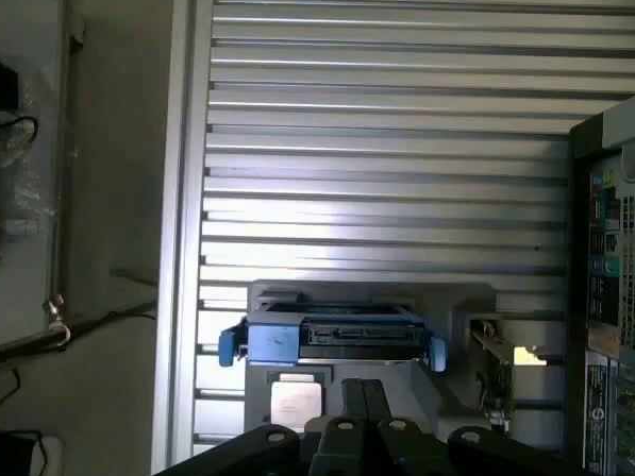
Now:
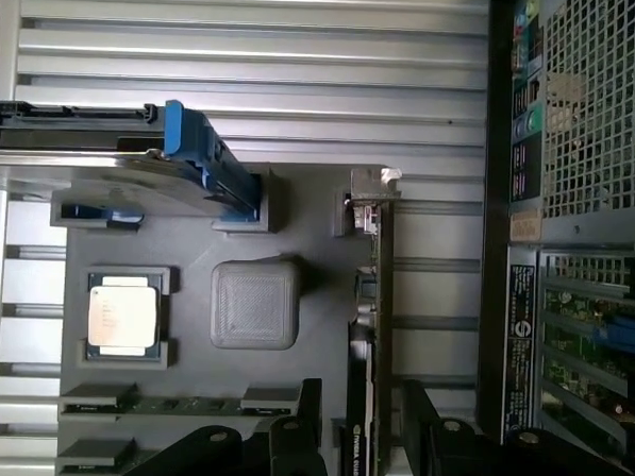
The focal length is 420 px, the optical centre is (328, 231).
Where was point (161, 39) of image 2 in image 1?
[311, 183]
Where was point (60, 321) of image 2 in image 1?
[242, 402]
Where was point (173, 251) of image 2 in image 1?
hidden
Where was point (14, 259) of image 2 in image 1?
[203, 355]
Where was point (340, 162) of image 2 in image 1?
[453, 280]
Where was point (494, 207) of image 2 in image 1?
[575, 322]
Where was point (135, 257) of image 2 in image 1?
hidden
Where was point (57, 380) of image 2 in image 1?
hidden
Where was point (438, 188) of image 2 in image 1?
[528, 300]
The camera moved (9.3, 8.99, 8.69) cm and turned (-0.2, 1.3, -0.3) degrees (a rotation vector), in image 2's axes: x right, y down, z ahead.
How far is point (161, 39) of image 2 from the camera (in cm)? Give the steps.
Same point in image 1: (311, 183)
Lens distortion: small
Corrected for the turn = (311, 183) rotated by (0.2, -1.3, 0.3) degrees = (302, 181)
Shift in y = 181 - 39 = 142 px
Pixels from centre = 181 - 231 = -50 px
Depth = (focal length * move down - pixels from centre * move ahead) / shift = (420 * 8.99 - (-50) * 8.69) / 142 = (3775.8 - (-434.5)) / 142 = 4210.3 / 142 = 29.7 cm
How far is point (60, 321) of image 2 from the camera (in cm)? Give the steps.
Same point in image 1: (242, 402)
Lens distortion: small
Corrected for the turn = (242, 402) rotated by (0.2, -1.3, 0.3) degrees = (231, 401)
Shift in x = 231 - 60 = 171 px
Pixels from centre = 231 - 328 = -97 px
Depth = (focal length * move right - pixels from centre * move ahead) / shift = (420 * 9.3 - (-97) * 8.69) / 171 = (3906 - (-842.93)) / 171 = 4748.93 / 171 = 27.8 cm
